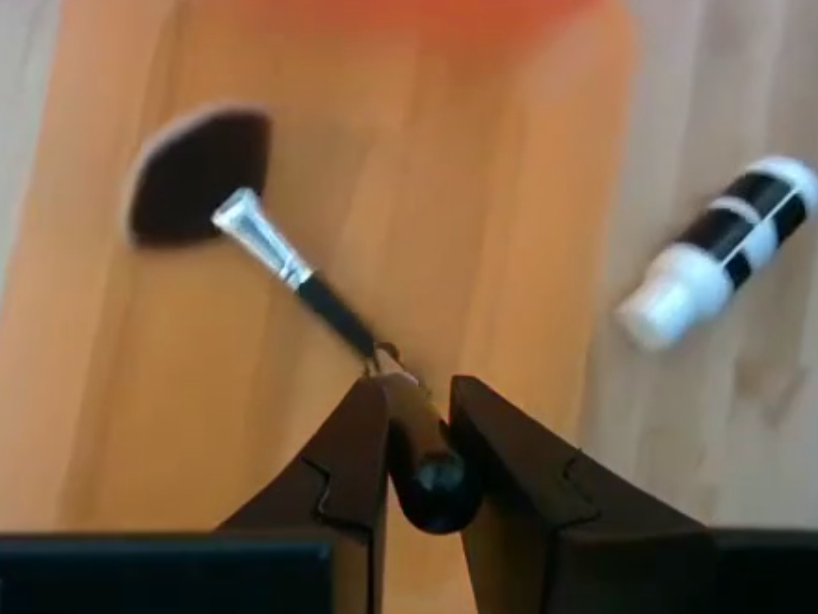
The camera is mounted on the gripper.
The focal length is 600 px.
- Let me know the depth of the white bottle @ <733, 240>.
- 25.1 cm
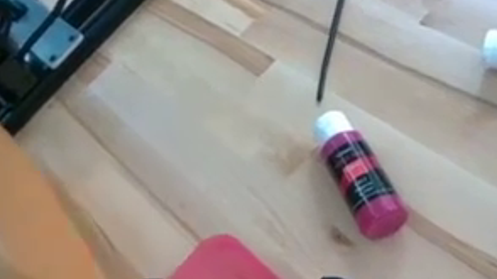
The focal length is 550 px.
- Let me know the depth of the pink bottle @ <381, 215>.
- 36.0 cm
